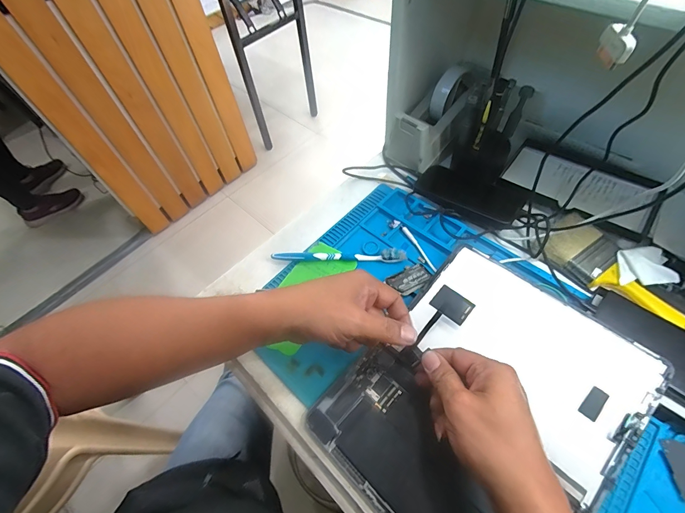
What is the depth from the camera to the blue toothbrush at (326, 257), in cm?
45.7
